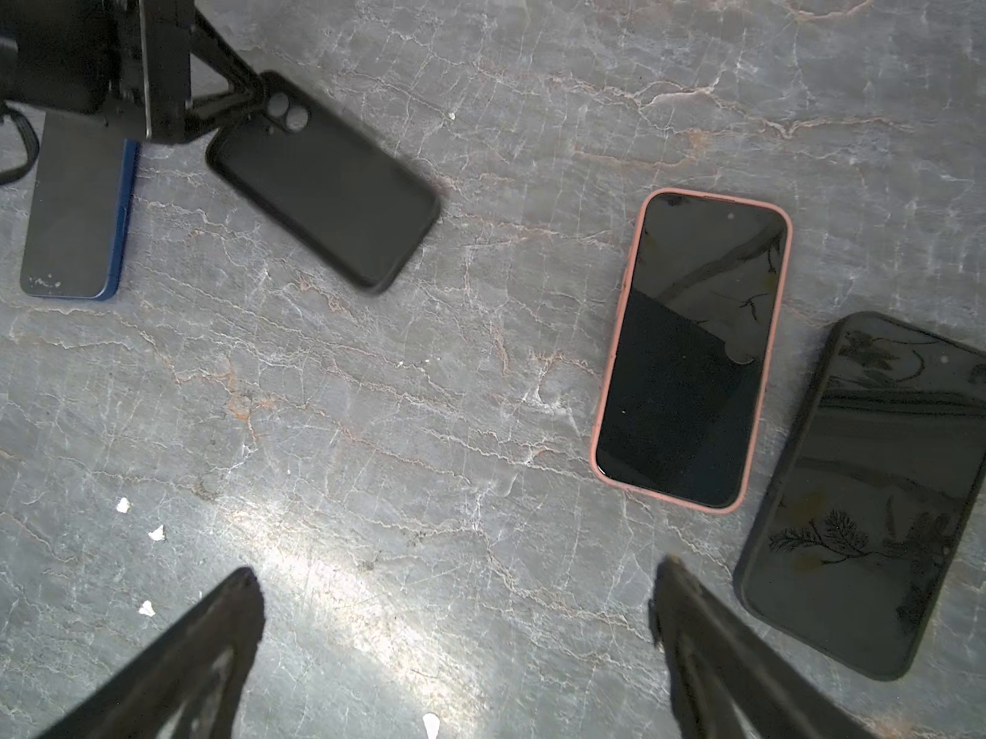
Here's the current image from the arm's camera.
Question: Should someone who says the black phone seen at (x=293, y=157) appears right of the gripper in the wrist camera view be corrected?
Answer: Yes.

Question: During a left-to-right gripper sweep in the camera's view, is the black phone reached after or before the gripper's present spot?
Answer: Before.

